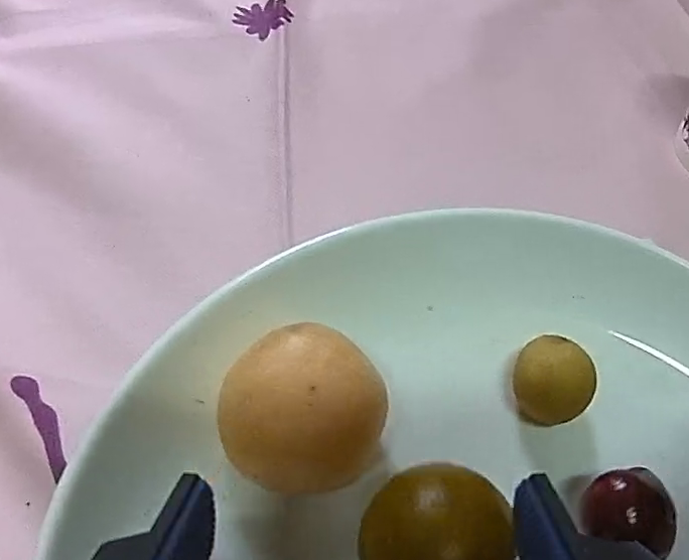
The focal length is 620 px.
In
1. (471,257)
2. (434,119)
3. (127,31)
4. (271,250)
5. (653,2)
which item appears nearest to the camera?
(471,257)

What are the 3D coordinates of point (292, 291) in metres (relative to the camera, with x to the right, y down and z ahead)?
(-0.015, 0.003, 0.174)

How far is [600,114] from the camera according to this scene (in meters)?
0.27

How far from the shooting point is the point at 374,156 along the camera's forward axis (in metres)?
0.24

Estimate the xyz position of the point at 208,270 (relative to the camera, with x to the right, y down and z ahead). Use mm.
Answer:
(-47, -4, 212)

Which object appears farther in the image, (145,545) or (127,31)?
(127,31)

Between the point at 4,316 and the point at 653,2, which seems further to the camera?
the point at 653,2

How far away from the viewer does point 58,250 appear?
212mm

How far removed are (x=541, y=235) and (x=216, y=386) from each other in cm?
11.0

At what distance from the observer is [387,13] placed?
30.0 cm

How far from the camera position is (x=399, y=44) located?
0.935ft

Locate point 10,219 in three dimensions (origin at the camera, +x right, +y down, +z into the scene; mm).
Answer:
(-132, -26, 219)

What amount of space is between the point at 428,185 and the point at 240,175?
0.07m

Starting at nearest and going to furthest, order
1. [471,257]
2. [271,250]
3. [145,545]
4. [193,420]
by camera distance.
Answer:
[145,545]
[193,420]
[471,257]
[271,250]

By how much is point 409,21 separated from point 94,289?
0.666ft

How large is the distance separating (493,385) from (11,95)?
0.817ft

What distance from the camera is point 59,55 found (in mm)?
274

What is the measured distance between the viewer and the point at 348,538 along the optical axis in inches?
6.21

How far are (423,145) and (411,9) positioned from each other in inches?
4.06

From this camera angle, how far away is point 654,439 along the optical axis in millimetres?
176

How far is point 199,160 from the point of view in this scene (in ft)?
0.79

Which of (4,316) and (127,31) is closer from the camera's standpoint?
(4,316)

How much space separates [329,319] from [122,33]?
0.20 m
